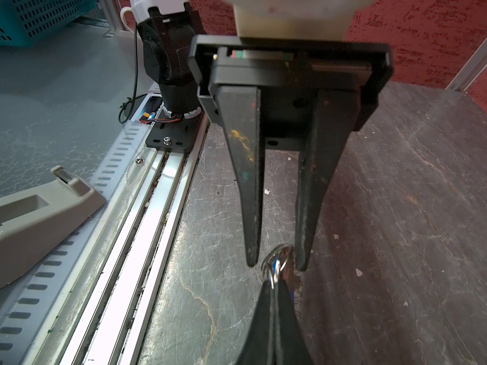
To center on the grey plastic wedge-shaped holder @ (29, 227), the arm must translate left.
In the gripper's forward direction, the gap from the tips to the grey plastic wedge-shaped holder @ (29, 227) measures 9 cm.
